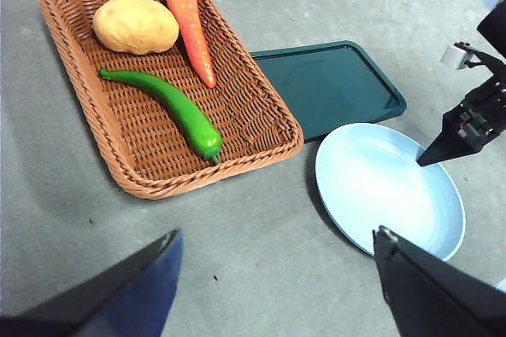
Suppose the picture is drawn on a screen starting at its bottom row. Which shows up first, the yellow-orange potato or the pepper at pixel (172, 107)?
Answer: the pepper
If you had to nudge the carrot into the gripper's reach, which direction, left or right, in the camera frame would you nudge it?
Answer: right
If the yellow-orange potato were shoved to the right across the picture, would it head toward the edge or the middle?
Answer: the middle
